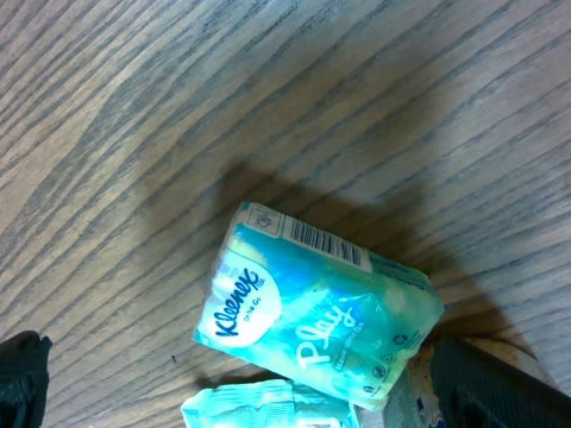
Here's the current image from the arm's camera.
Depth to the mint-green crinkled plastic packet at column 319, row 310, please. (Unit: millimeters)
about 127 mm
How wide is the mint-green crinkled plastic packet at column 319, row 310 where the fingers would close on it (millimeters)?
about 53 mm
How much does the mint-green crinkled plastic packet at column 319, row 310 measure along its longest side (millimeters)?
about 74 mm
